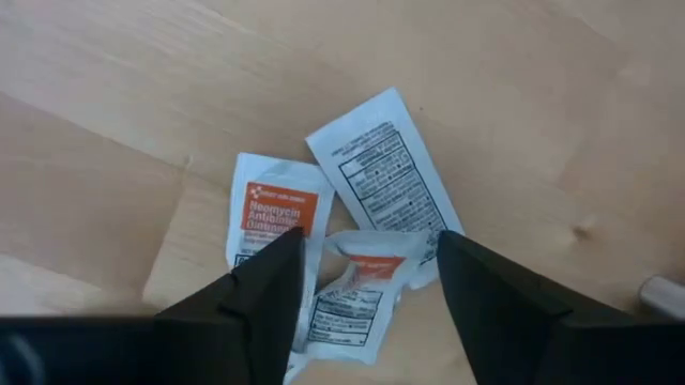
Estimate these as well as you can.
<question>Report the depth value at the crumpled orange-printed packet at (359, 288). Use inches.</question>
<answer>4.7 inches</answer>
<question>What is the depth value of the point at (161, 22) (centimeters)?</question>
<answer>9.6 centimeters</answer>
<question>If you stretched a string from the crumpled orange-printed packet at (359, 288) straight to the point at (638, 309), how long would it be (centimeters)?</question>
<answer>11.1 centimeters</answer>
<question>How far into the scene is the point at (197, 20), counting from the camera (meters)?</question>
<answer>0.097 meters</answer>
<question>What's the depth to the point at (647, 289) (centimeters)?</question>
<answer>13.1 centimeters</answer>
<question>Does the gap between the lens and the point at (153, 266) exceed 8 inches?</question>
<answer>No</answer>
